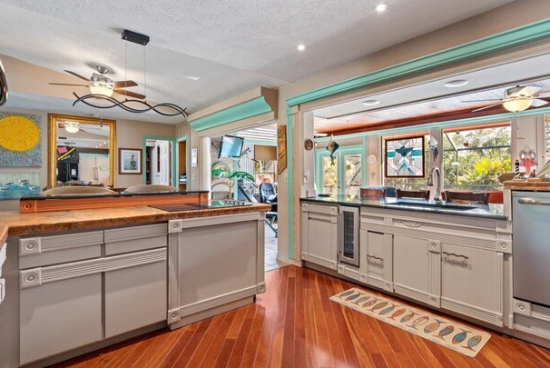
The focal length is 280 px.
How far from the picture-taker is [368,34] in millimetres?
2682

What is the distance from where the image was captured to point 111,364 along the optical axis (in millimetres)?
1873

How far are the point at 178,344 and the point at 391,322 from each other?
1732mm

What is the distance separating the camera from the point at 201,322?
2.45 meters

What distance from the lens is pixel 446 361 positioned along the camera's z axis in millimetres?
1926

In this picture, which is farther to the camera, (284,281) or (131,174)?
(131,174)

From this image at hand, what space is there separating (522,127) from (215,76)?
18.0ft

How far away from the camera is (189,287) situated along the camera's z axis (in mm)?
2360

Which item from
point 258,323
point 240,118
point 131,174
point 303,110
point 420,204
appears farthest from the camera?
point 131,174

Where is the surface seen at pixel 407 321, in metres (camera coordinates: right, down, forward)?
(1.13, 1.17, 2.45)

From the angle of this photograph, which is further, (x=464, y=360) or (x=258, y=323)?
(x=258, y=323)

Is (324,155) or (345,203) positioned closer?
(345,203)

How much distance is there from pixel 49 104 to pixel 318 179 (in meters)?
7.34

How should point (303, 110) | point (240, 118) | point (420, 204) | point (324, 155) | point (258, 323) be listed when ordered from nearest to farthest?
1. point (258, 323)
2. point (420, 204)
3. point (303, 110)
4. point (240, 118)
5. point (324, 155)

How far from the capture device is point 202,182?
6.38 meters

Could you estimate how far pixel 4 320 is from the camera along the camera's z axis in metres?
1.65

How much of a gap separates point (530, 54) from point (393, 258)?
78.9 inches

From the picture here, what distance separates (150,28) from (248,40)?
0.92 meters

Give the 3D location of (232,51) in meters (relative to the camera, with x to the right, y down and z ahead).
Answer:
(-0.46, -1.44, 3.07)

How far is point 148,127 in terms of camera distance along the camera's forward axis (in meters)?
7.01

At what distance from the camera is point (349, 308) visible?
2685 millimetres

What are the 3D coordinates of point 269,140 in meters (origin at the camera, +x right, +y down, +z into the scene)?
(-0.20, -1.47, 9.50)

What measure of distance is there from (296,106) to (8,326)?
11.6ft
